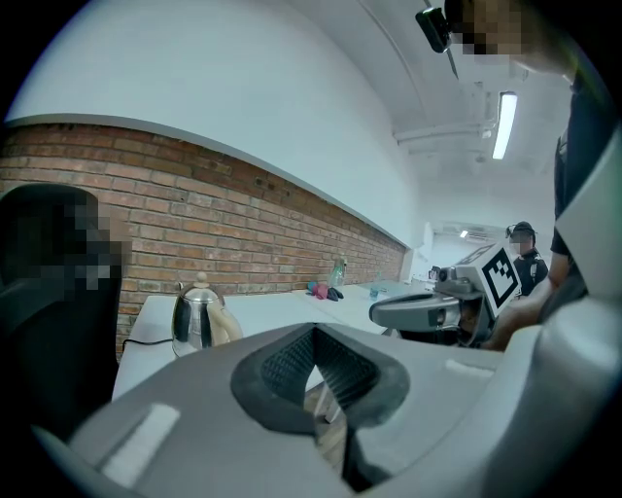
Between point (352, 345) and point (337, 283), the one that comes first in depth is point (352, 345).
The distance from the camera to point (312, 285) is 103.3cm.
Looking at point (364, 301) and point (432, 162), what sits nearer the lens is point (364, 301).
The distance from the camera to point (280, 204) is 84.7cm.
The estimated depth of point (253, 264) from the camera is 77.7cm.
